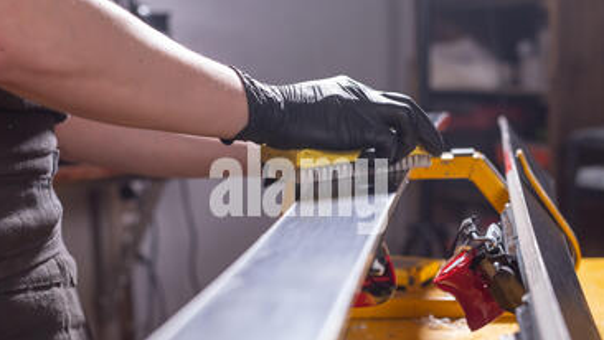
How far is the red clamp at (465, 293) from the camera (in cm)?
90.3
